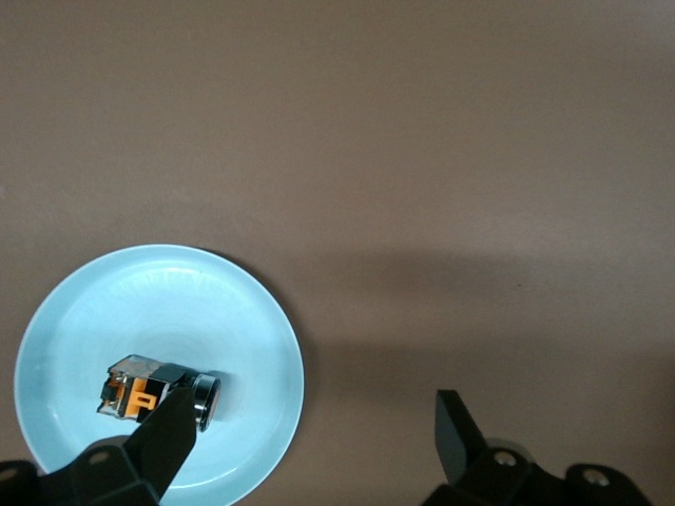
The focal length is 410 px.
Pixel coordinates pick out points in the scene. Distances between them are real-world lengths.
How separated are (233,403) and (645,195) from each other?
341 millimetres

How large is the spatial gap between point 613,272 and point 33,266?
419 millimetres

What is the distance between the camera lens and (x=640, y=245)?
0.308 meters

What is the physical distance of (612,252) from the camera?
30.7 cm

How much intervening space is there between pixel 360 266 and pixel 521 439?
0.179 meters

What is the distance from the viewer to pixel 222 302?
0.279 m

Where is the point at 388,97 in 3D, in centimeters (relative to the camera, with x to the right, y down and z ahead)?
(3.4, -11.5, 29.2)

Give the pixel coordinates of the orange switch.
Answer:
[158, 392]

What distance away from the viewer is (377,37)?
0.291 meters

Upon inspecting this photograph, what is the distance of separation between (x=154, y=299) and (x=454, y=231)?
216 mm

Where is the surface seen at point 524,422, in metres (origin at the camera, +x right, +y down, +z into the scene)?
(0.138, 0.124, 0.306)

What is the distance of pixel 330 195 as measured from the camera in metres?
0.291

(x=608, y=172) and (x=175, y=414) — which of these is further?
(x=608, y=172)

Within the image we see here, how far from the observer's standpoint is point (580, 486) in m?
0.093

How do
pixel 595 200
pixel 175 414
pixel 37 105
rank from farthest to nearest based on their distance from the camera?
pixel 595 200, pixel 37 105, pixel 175 414

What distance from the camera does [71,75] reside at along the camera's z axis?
0.907ft

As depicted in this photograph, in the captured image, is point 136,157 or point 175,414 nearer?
point 175,414

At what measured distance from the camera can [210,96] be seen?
284mm
